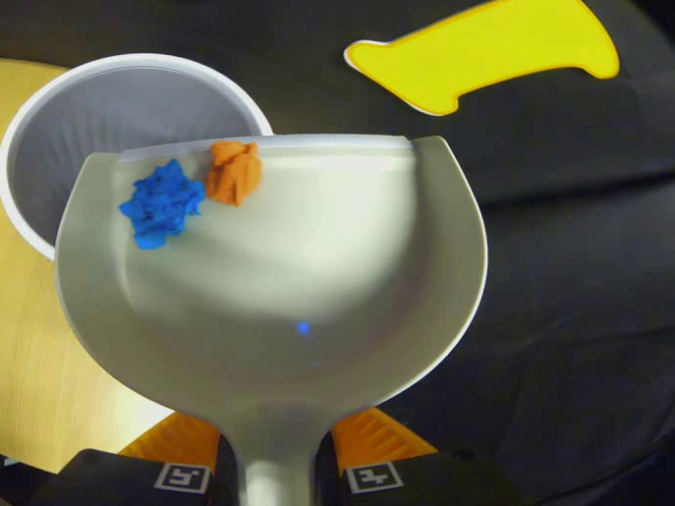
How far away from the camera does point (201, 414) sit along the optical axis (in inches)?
3.79

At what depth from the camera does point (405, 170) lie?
0.575 feet

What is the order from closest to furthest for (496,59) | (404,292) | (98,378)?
(404,292) → (496,59) → (98,378)

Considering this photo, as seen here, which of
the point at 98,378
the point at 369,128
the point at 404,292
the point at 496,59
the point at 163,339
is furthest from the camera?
the point at 369,128

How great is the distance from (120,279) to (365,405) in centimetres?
14.1

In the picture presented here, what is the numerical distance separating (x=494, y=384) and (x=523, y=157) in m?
0.488

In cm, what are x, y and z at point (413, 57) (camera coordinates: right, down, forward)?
(9.1, -22.6, 26.3)

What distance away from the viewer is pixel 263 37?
0.855 ft

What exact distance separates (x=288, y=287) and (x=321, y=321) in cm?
2.7

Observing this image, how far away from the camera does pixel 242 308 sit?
0.505 ft

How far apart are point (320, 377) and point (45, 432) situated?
44.7 cm

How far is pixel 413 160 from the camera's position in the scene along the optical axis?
176 millimetres

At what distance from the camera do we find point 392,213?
174mm

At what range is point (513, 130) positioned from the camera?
343 millimetres

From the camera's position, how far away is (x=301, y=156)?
16.5cm

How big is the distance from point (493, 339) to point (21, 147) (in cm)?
76.9

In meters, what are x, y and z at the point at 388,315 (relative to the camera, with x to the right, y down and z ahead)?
(0.027, 0.037, 0.160)

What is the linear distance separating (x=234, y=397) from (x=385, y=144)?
0.168 m

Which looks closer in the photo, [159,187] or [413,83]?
[159,187]

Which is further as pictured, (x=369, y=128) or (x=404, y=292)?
(x=369, y=128)

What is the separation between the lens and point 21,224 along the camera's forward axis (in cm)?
13.6

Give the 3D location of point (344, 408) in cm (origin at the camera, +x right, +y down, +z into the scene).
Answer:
(0.5, 6.9, 11.1)

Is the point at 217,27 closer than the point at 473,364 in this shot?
Yes
